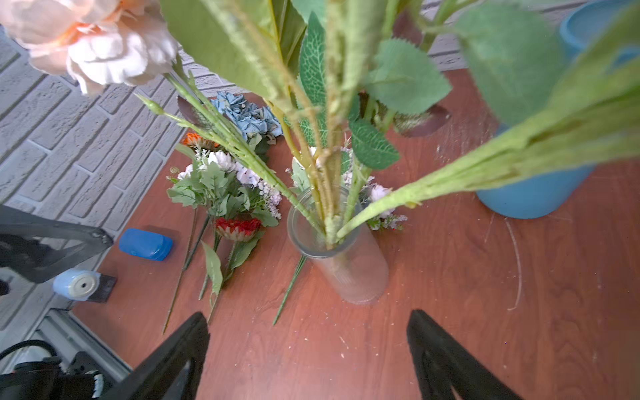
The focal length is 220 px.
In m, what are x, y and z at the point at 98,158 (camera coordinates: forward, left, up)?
(0.634, 0.588, 0.098)

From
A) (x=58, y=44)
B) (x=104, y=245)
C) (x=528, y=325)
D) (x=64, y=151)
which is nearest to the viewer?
(x=58, y=44)

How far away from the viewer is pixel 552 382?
234 mm

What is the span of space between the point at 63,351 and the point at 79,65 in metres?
0.687

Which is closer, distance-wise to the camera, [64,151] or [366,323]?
[366,323]

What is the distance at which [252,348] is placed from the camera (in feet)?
1.171

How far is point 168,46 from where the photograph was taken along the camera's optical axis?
0.126m

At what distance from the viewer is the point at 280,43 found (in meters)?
0.123

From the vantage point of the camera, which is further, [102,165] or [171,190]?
[102,165]

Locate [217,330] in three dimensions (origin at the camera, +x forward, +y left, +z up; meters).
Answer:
(0.392, 0.156, -0.222)

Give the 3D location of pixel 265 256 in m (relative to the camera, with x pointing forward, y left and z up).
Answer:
(0.426, 0.078, -0.109)

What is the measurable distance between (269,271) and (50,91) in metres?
0.672

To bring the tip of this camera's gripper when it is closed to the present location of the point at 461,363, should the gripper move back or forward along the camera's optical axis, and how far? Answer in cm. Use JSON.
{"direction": "back", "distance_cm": 2.8}

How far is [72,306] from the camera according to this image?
0.597m

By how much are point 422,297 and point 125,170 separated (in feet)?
2.760

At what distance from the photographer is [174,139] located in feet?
2.692

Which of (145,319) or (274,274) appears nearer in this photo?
(274,274)

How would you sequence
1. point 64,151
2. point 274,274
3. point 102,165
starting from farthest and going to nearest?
point 102,165 → point 64,151 → point 274,274

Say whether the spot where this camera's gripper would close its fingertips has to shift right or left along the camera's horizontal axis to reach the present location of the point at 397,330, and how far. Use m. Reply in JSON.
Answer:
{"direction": "right", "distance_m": 0.123}

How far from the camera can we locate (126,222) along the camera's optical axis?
643 millimetres

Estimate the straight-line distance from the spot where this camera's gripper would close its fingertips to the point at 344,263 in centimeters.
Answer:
11.8

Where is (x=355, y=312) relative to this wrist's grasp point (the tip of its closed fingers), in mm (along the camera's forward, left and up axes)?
(234, -72, -110)

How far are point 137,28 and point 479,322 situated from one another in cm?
41.0

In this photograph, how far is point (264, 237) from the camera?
0.448 metres

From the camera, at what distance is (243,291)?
40.9cm

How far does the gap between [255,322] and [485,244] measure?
364 millimetres

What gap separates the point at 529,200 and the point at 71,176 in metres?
0.943
